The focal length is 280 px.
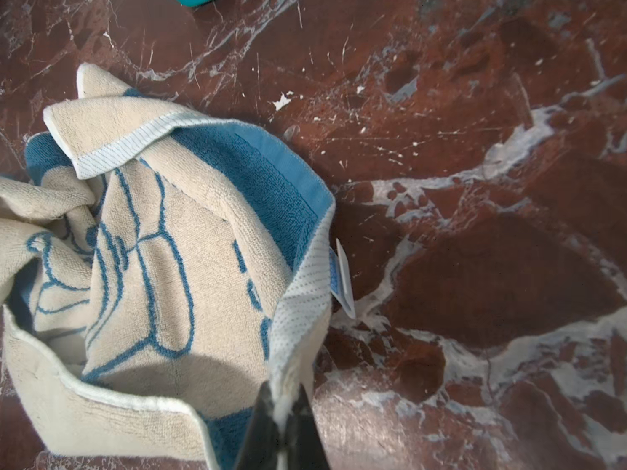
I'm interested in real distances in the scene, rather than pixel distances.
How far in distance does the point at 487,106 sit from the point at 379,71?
6.0 centimetres

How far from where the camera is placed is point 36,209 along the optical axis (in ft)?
0.60

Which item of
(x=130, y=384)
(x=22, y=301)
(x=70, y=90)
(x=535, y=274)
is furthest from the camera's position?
(x=70, y=90)

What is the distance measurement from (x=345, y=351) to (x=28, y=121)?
41.8 cm

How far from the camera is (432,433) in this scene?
0.14 m

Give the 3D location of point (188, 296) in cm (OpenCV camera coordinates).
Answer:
(-8.4, 3.9, 18.1)

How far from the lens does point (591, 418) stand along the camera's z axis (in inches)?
5.13

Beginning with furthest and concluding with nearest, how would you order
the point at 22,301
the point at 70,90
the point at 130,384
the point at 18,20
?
the point at 18,20 → the point at 70,90 → the point at 22,301 → the point at 130,384

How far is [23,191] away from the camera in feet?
0.59

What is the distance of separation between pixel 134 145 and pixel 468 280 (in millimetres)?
212

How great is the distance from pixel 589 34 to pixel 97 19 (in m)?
0.40

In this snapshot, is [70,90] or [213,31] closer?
[213,31]

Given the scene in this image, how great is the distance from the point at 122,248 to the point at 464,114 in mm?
228

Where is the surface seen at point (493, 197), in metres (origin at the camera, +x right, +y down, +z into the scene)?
(0.085, -0.017, 0.149)

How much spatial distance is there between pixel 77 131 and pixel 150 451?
0.686 ft

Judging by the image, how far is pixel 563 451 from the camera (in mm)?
132

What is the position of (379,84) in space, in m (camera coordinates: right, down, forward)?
(0.037, -0.083, 0.173)

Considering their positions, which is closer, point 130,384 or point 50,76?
point 130,384

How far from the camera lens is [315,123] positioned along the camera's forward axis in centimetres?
18.2

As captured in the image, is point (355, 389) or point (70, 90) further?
point (70, 90)

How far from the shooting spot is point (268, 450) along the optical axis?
0.217 ft

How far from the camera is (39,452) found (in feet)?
0.73

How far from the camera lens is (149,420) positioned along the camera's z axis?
147 millimetres
